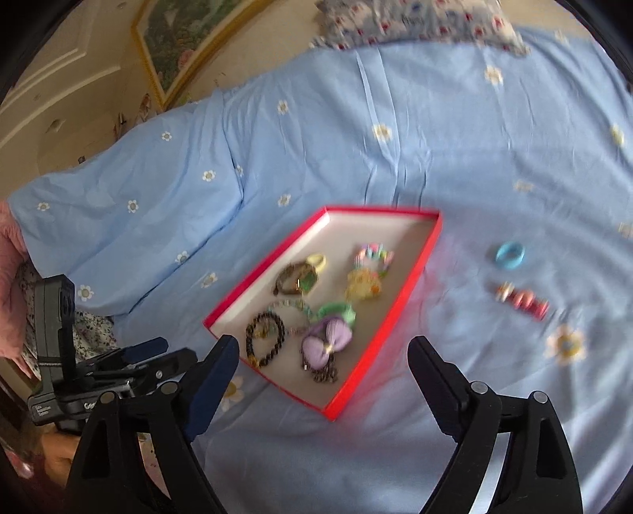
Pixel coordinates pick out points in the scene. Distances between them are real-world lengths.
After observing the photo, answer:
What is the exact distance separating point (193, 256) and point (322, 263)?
0.49 meters

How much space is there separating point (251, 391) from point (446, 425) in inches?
7.83

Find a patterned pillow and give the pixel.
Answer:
(415,19)

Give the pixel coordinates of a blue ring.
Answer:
[510, 256]

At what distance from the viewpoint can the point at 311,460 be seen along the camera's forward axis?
0.448ft

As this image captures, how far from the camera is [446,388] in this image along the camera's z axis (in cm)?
6.9

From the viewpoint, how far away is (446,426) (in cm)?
6.4

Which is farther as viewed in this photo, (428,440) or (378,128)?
(378,128)

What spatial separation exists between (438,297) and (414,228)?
13.4 centimetres

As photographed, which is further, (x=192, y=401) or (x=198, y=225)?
(x=198, y=225)

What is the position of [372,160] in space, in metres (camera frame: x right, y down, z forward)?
(0.117, -0.254, 0.509)

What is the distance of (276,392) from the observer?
0.20 meters

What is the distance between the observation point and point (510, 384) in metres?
0.12

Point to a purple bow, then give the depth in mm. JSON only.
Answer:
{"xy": [326, 342], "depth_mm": 208}

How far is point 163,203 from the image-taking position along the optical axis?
0.66 meters

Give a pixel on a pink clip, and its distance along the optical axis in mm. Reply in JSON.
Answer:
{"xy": [522, 302], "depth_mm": 165}

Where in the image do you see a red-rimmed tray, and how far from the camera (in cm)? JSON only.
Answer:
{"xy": [419, 260], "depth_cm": 24.0}

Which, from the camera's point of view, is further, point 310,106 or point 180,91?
point 180,91

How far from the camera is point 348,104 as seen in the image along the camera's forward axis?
0.48m

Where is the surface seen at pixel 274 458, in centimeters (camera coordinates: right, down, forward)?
(-3.6, 14.4, 14.5)

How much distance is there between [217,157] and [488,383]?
95.7 centimetres

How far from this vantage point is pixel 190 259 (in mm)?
634
